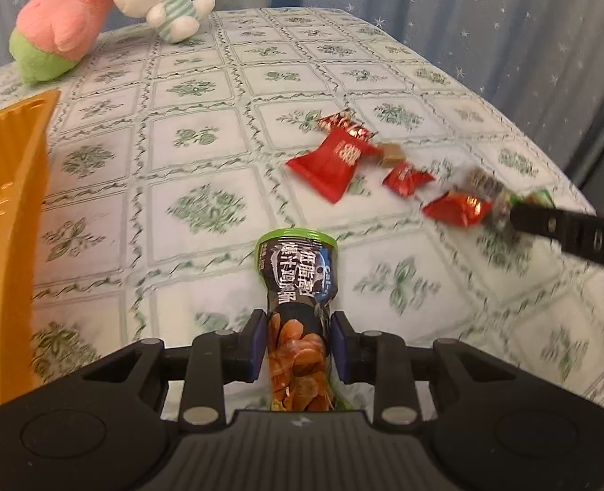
1. distance camera point (490, 53)
26.1 in
2. Find which of point (561, 256) and point (104, 87) lies farther from the camera.
point (104, 87)
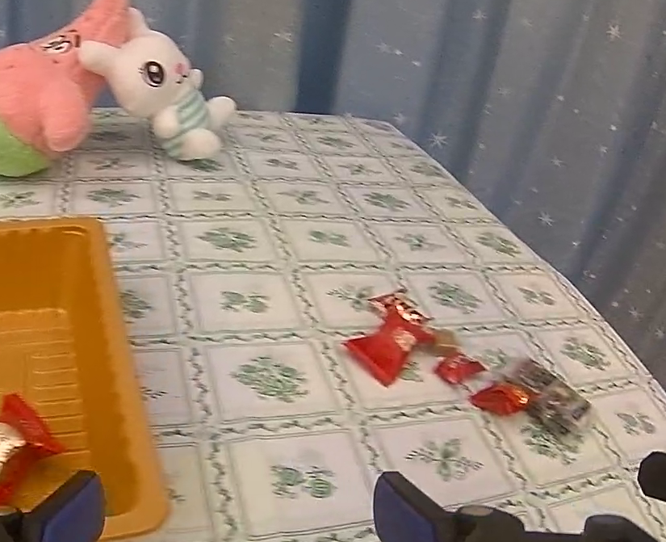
3. distance camera point (665, 77)
39.3 in
4. Find which of point (274, 224) and point (640, 240) lies farther from the camera.
point (640, 240)
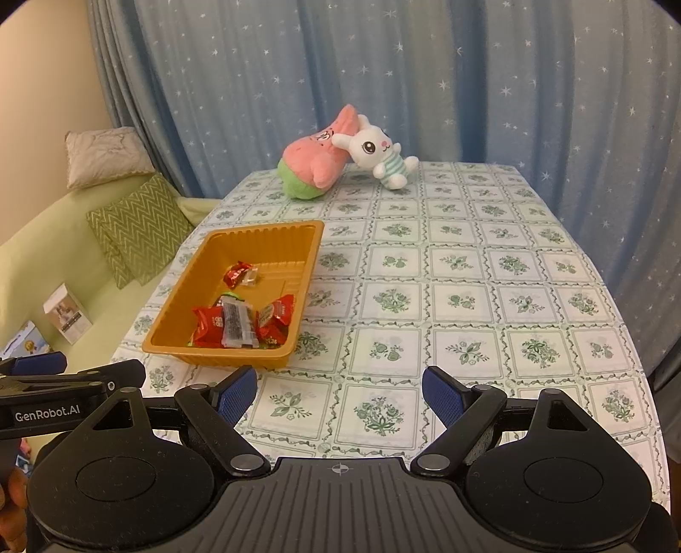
5. distance camera point (482, 273)
18.2 in
6. Find which of point (479, 195) and point (513, 412) lies farther from the camera.
point (479, 195)
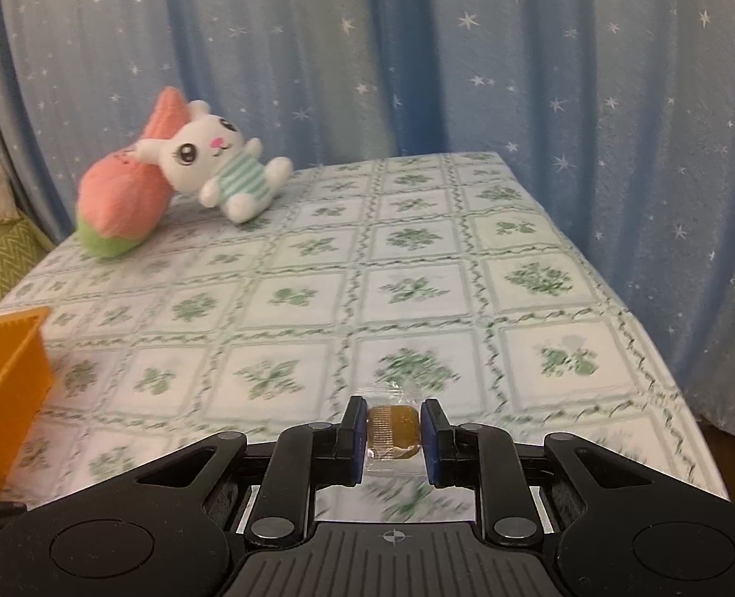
7. distance camera point (683, 248)
22.5 in
8. Find which of point (54, 181) and point (200, 16) lies farther from the camera.
point (54, 181)
